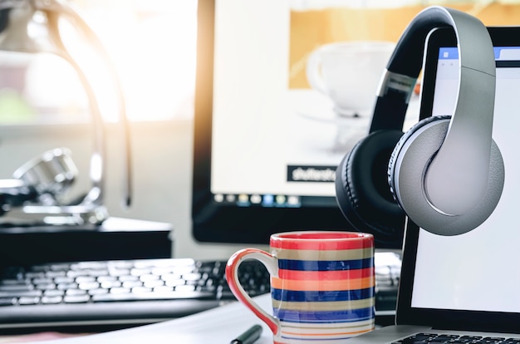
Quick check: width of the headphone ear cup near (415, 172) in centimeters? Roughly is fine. That'd be about 8 cm.
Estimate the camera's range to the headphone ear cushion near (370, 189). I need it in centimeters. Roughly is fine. Roughly 90 cm from the viewpoint.
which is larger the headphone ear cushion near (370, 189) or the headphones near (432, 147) The headphones, at its longest.
